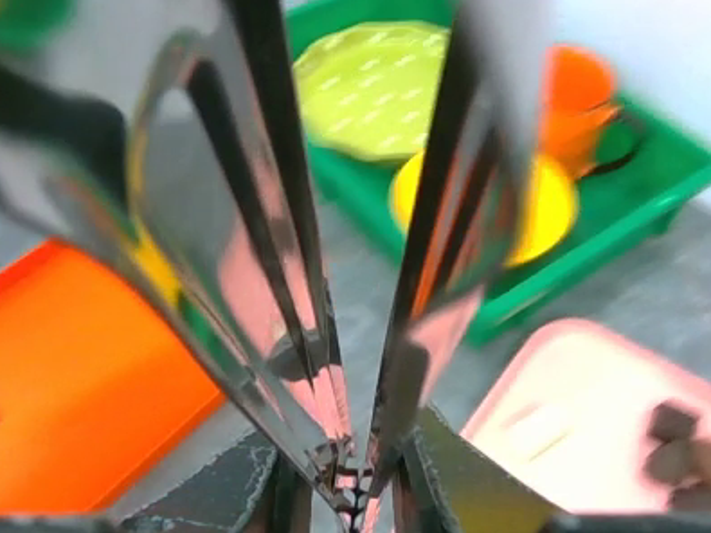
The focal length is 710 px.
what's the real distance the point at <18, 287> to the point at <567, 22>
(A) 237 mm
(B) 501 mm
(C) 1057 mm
(B) 501 mm
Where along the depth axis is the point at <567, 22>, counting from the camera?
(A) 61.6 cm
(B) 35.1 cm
(A) 61.6 cm
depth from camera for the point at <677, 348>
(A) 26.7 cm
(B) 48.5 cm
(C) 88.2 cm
(B) 48.5 cm
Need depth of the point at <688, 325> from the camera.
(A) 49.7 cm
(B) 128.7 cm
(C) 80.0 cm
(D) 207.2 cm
(A) 49.7 cm
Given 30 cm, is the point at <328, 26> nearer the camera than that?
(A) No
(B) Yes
(A) No
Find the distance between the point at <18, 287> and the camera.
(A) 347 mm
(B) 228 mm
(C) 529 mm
(C) 529 mm
